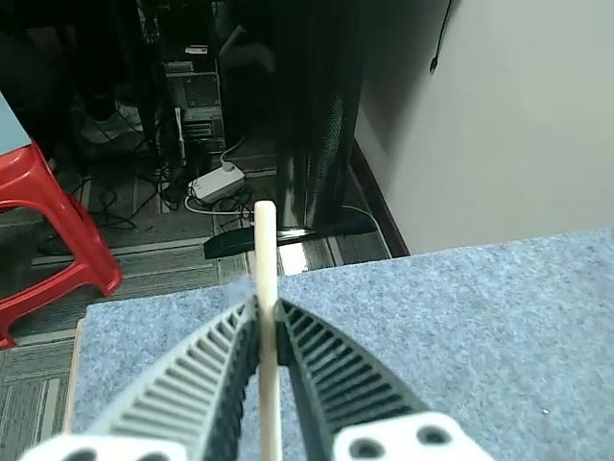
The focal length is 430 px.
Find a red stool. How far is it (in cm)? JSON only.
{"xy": [29, 184], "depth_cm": 76.2}
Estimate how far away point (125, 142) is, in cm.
141.5
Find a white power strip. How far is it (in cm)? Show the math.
Pixel: (216, 184)
Endpoints: (196, 196), (240, 170)
Apparent size = sqrt((240 - 196)**2 + (196 - 170)**2) = 51 px
True size ~ 16.0 cm
Distance = focal length * true size / apparent size = 430 * 16.0 / 51 = 134.9 cm
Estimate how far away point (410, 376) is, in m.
0.280
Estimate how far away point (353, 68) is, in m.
0.867
